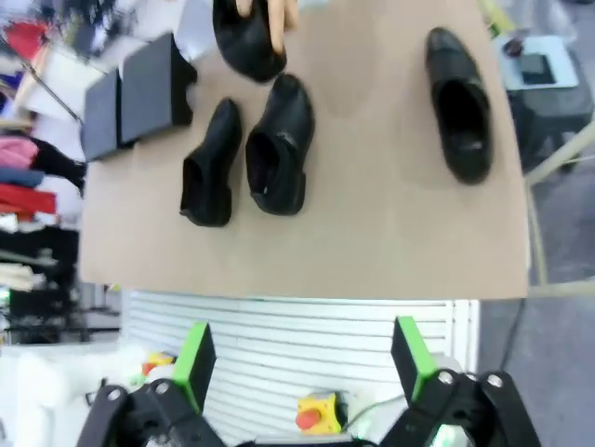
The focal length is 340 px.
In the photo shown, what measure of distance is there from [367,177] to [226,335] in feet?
1.72

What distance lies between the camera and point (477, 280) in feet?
1.41

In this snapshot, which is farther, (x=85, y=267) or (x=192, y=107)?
(x=85, y=267)

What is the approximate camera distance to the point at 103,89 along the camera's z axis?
0.82 metres

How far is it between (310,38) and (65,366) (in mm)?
970

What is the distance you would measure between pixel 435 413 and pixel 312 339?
626 mm

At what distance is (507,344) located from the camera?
1.07 m

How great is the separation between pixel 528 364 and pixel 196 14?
311.9 centimetres

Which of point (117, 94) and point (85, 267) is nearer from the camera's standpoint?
point (117, 94)

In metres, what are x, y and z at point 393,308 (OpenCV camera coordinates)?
(0.182, 0.149, 0.612)

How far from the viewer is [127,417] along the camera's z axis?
8.8cm

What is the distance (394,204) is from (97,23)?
4.06 metres

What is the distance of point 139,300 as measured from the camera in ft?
3.22

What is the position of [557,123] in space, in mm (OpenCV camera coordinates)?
(799, -327, 786)

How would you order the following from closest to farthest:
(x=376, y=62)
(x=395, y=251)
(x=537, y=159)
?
(x=395, y=251) < (x=376, y=62) < (x=537, y=159)

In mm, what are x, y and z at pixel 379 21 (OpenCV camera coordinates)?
(155, -393, 545)

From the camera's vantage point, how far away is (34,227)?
1.60m

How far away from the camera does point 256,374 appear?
2.430 feet

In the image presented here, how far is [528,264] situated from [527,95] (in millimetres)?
702

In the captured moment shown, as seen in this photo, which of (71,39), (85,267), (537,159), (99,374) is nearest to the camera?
(99,374)

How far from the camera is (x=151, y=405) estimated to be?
9.3cm

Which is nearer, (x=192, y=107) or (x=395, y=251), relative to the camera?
(x=395, y=251)

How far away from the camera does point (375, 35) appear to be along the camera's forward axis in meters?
0.55
